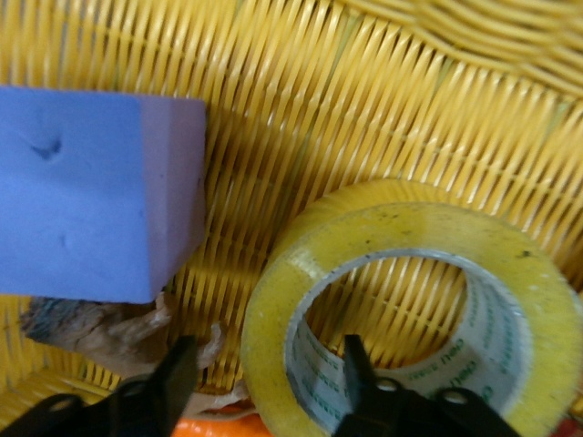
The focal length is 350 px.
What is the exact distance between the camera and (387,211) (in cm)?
10.5

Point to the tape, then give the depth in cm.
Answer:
(410, 309), 16.2 cm

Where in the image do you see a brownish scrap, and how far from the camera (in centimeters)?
(100, 328), 14.8 centimeters

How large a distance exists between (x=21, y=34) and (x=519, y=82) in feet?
0.638

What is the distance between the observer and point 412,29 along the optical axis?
0.126 metres

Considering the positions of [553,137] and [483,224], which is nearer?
[483,224]

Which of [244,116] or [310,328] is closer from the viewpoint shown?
[244,116]

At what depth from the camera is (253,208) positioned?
15.8 centimetres

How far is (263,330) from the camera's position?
0.122 meters

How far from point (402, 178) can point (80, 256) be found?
4.61 inches

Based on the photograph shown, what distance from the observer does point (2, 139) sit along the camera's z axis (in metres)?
0.095

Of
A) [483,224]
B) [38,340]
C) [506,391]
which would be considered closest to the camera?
[483,224]

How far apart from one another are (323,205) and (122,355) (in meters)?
0.109

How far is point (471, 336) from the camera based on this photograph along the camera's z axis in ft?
0.499

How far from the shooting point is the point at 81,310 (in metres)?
0.146

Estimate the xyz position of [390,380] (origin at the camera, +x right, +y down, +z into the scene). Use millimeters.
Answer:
(31, 52, 113)

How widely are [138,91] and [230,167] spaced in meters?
0.050

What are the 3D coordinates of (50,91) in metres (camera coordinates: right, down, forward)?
(-0.064, -0.034, 0.092)

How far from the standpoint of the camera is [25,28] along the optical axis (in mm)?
139
